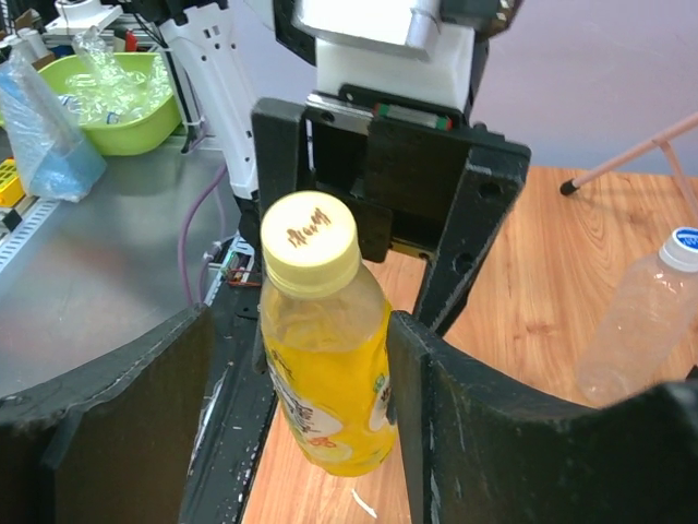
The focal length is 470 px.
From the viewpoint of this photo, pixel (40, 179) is 0.74 m away.
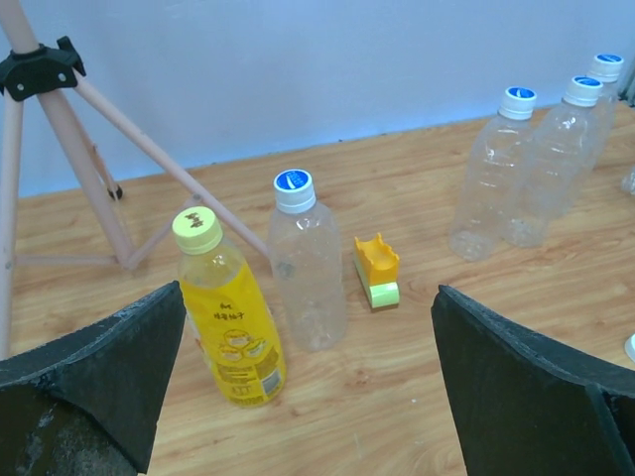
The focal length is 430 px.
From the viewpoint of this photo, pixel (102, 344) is 0.09 m away.
